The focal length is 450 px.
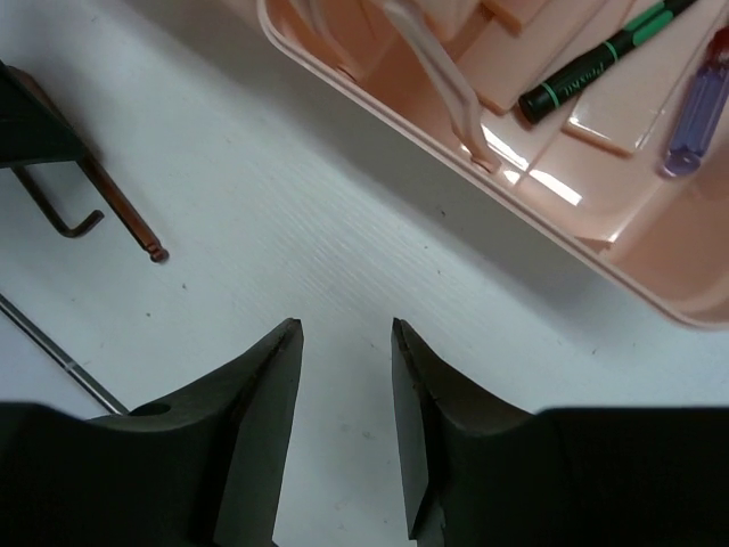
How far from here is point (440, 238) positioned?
0.270 m

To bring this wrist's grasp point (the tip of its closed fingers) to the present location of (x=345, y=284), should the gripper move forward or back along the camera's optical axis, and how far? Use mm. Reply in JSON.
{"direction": "forward", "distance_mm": 133}

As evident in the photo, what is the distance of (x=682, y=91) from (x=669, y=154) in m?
0.033

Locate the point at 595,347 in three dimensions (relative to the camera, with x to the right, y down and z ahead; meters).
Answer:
(0.135, 0.039, 0.260)

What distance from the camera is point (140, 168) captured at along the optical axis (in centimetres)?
29.9

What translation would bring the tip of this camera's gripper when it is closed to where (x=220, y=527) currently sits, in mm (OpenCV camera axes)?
(-18, 24, -76)

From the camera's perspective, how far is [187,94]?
28.8 cm

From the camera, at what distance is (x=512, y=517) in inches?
1.66

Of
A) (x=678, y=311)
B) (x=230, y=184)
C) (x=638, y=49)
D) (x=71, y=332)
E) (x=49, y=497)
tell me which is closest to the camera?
(x=49, y=497)

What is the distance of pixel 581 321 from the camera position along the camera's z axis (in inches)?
10.24

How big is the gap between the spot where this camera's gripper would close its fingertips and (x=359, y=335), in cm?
13.5

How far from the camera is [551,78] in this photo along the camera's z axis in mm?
234

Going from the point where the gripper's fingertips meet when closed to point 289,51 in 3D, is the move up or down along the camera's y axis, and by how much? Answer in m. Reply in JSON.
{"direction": "up", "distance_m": 0.104}

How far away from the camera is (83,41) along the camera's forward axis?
29.7 cm

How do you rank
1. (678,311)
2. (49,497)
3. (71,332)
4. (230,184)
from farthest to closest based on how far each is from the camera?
1. (71,332)
2. (230,184)
3. (678,311)
4. (49,497)

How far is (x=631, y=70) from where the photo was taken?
236 mm

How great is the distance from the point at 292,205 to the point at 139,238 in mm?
109

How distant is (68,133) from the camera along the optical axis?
0.266m

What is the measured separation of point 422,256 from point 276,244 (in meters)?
0.093

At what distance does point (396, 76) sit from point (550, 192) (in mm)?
111

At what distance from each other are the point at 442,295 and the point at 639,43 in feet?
0.555

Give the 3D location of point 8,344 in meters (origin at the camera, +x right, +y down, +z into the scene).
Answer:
(-0.265, 0.048, 0.328)

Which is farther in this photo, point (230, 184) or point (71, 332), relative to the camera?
point (71, 332)

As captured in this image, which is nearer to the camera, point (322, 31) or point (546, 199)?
point (322, 31)

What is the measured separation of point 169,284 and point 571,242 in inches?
9.97

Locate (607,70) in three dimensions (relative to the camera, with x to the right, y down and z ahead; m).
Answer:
(0.131, -0.114, 0.238)

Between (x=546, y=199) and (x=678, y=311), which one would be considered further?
(x=546, y=199)
